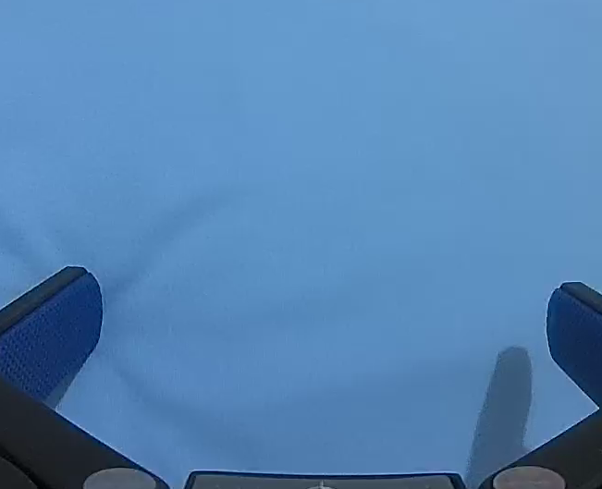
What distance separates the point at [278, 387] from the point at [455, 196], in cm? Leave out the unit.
7.5
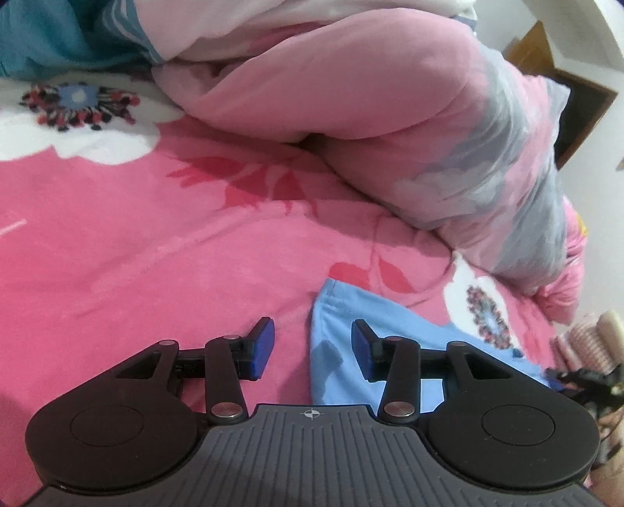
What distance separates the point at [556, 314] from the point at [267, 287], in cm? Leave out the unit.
88.6
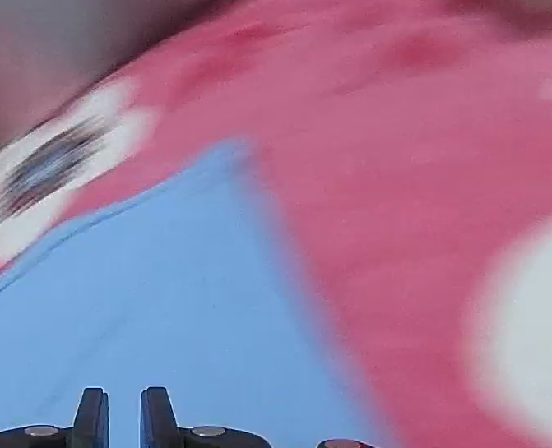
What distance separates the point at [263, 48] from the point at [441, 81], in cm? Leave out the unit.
21.4
